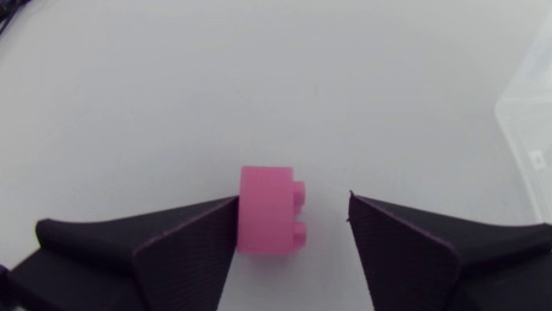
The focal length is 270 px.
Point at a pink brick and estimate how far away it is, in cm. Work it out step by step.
Position in the image: (269, 210)
Edge pixels: (271, 167), (271, 255)
Size in the image = 255 − 167 = 88 px
Real size ≈ 3.2 cm
Distance from the camera = focal length × real size ÷ size in the image = 270 × 3.2 ÷ 88 = 9.8 cm
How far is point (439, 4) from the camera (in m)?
0.23
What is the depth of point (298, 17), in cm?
19.2
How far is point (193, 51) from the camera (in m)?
0.17
